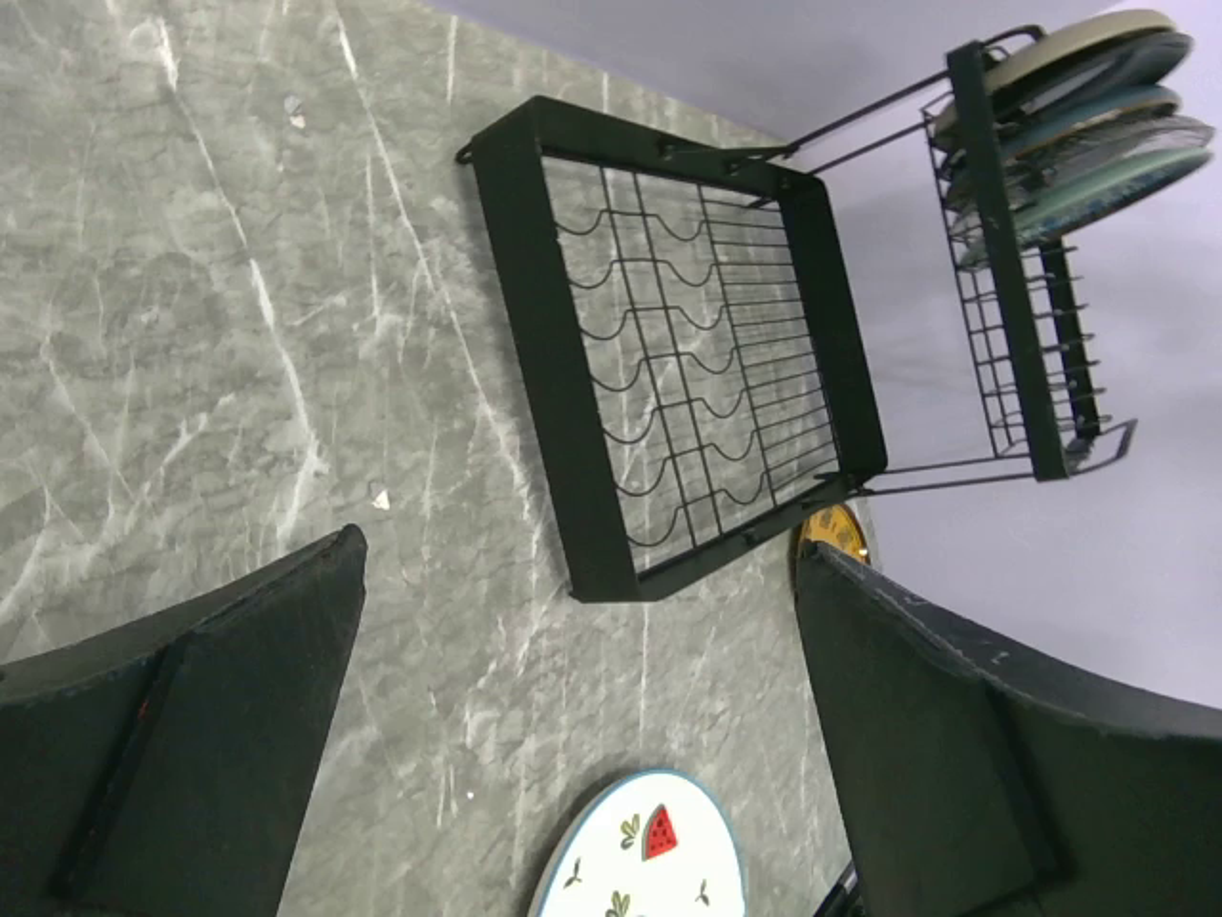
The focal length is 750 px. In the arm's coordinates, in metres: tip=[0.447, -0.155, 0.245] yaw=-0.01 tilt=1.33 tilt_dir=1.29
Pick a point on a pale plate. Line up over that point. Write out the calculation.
Pale plate: pixel (600, 874)
Going straight down, the gripper lands at: (170, 626)
Gap right in the picture ≈ 0.256 m
Gap up in the picture ≈ -0.118 m
Picture right, in the arm's axes = (cos(yaw), sin(yaw)) = (cos(-0.01), sin(-0.01)) = (1.000, -0.010)
Picture up, in the arm's axes = (-sin(yaw), cos(yaw)) = (0.010, 1.000)
Move = gap right × picture right + gap up × picture up = 0.256 × (1.000, -0.010) + (-0.118) × (0.010, 1.000) = (0.255, -0.121) m
New position = tip + move = (0.447, -0.155) + (0.255, -0.121) = (0.702, -0.276) m
Distance to move = √(0.255² + (-0.121)²) = 0.282 m
Lined up to begin with (within 0.02 m)? 0.282 ≥ 0.02, so no
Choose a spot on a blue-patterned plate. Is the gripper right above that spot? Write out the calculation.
Blue-patterned plate: pixel (1072, 205)
Going straight down, the gripper lands at: (170, 626)
Gap right in the picture ≈ 0.352 m
Gap up in the picture ≈ 0.263 m
Picture right, in the arm's axes = (cos(yaw), sin(yaw)) = (cos(-0.01), sin(-0.01)) = (1.000, -0.010)
Picture up, in the arm's axes = (-sin(yaw), cos(yaw)) = (0.010, 1.000)
Move = gap right × picture right + gap up × picture up = 0.352 × (1.000, -0.010) + 0.263 × (0.010, 1.000) = (0.355, 0.259) m
New position = tip + move = (0.447, -0.155) + (0.355, 0.259) = (0.802, 0.104) m
Distance to move = √(0.355² + 0.259²) = 0.439 m
Lined up (within 0.02 m)? 0.439 ≥ 0.02, so no
